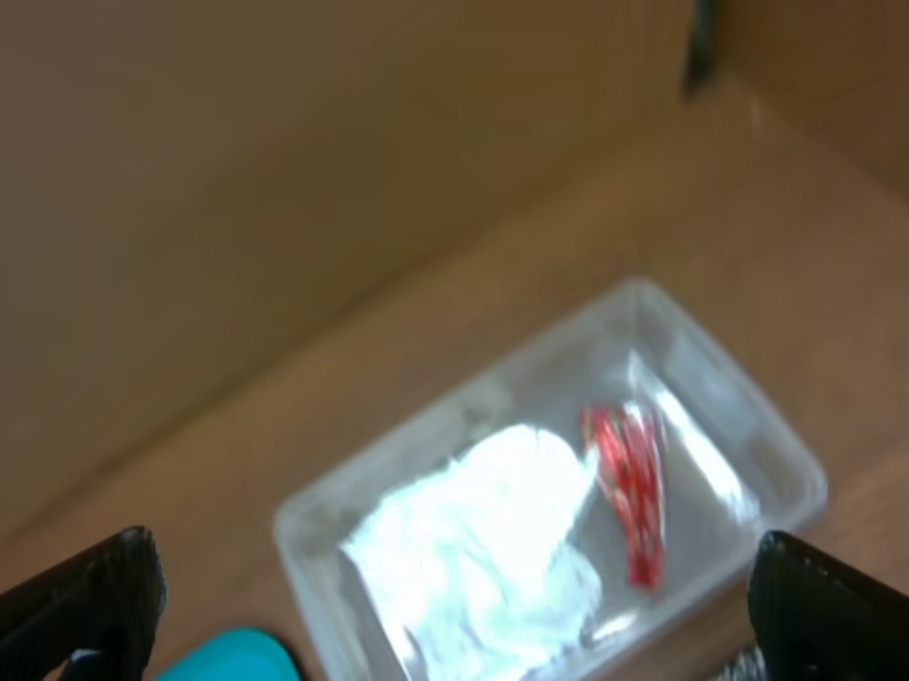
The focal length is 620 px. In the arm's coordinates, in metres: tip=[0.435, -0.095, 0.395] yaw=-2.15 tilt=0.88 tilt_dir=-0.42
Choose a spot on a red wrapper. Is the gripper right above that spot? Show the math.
Red wrapper: at (623, 428)
Where the gripper would land: (555, 608)
Error right in the image ≈ 0.062 m
Error up in the image ≈ 0.129 m
Image right, in the arm's axes = (cos(yaw), sin(yaw)) = (cos(-2.15), sin(-2.15)) = (-0.547, -0.837)
Image up, in the arm's axes = (-sin(yaw), cos(yaw)) = (0.837, -0.547)
Move = error right × image right + error up × image up = 0.062 × (-0.547, -0.837) + 0.129 × (0.837, -0.547) = (0.074, -0.122) m
New position = tip + move = (0.435, -0.095) + (0.074, -0.122) = (0.509, -0.217) m
Distance to move = √(0.074² + (-0.122)²) = 0.143 m
Lined up (within 0.02 m)? 0.143 ≥ 0.02, so no
